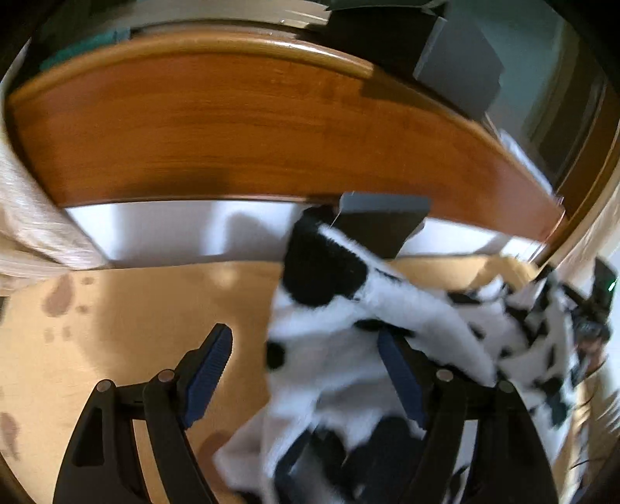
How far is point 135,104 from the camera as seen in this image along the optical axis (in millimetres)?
83

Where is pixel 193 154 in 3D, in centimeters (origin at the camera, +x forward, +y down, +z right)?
(12.3, -6.6, -6.9)

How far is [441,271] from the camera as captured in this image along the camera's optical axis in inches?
11.42

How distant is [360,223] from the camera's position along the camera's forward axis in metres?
0.173

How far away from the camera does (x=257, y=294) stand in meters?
0.196

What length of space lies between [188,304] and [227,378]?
0.067 meters

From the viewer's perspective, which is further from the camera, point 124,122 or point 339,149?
point 339,149

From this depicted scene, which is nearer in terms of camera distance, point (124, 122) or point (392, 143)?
point (124, 122)

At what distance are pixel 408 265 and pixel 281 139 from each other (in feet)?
0.704

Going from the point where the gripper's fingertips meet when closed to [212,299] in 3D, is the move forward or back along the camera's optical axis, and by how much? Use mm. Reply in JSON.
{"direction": "forward", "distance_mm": 51}

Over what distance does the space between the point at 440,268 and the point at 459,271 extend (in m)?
0.046

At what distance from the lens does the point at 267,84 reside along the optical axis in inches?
3.93

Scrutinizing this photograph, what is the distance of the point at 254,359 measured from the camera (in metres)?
0.161

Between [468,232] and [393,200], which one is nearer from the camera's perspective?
[393,200]

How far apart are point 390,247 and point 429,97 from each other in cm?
14.2

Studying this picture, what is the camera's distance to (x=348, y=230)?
0.175 meters

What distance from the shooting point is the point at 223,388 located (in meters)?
0.141

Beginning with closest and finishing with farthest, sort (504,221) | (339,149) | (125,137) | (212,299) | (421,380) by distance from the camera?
(421,380) → (125,137) → (339,149) → (212,299) → (504,221)

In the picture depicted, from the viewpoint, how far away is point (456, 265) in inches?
12.29

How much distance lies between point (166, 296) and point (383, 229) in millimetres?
187

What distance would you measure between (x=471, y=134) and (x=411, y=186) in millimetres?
76

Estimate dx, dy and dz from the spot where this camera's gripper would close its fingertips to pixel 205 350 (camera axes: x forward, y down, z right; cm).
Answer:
(-4.1, 0.2, -4.2)

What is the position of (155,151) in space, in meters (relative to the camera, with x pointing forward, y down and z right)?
(0.112, -0.068, -0.092)

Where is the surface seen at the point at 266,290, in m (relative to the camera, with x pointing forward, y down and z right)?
(0.201, 0.023, -0.034)

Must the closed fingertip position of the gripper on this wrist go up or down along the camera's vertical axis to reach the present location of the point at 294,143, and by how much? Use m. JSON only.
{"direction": "up", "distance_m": 0.109}

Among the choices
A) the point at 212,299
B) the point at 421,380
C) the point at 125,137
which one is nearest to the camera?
the point at 421,380

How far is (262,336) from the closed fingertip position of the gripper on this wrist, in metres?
0.059
